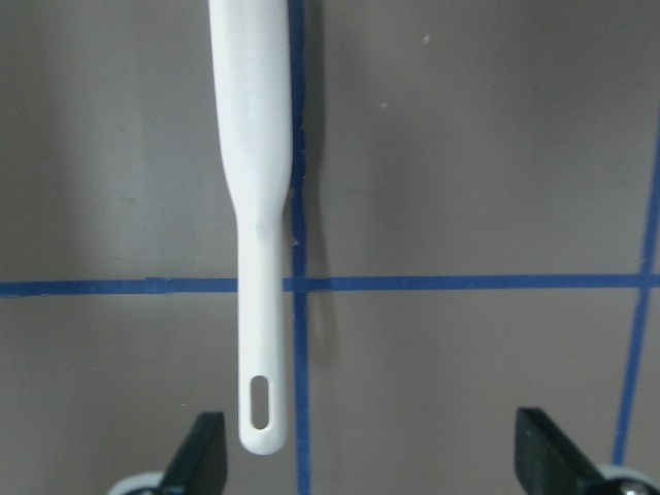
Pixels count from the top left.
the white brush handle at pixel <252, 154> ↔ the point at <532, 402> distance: 277 millimetres
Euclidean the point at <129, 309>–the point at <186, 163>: 109 millimetres
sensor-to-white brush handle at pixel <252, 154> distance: 251 millimetres
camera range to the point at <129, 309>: 326 millimetres
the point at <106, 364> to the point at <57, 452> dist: 82 millimetres
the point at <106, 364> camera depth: 334 millimetres
